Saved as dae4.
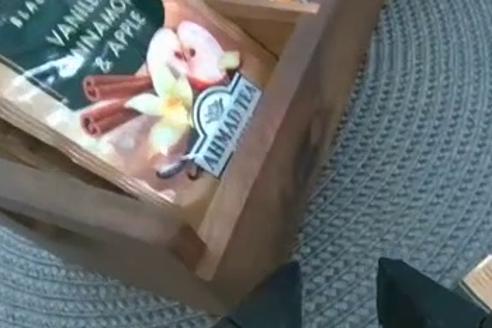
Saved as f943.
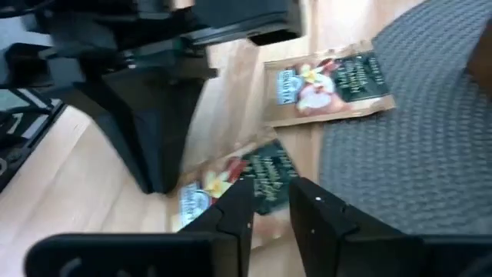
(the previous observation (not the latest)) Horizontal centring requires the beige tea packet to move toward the right.
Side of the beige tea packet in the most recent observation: right.
